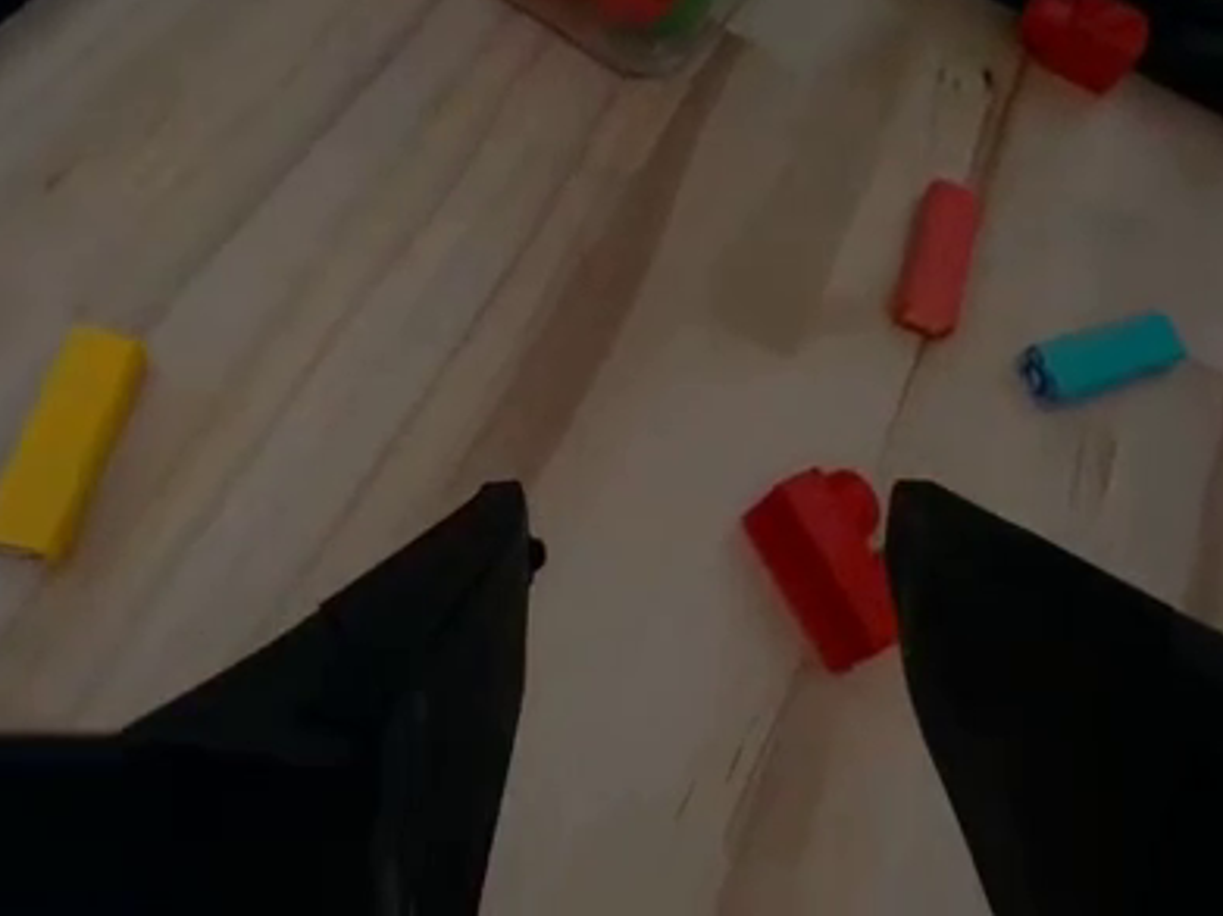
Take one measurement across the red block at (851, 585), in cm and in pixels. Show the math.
Physical size ~ 6.2 cm
Edge pixels: (790, 478), (886, 647)
Size in pixels = sqrt((886 - 790)**2 + (647 - 478)**2) = 194 px
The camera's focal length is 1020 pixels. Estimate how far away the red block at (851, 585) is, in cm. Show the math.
Depth = focal length * physical size / size in pixels = 1020 * 6.2 / 194 = 32.6 cm
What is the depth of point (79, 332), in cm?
33.2
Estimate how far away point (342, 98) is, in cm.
41.6
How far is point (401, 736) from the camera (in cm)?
6.4
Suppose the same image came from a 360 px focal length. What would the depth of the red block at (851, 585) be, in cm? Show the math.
Depth = focal length * physical size / size in pixels = 360 * 6.2 / 194 = 11.5 cm
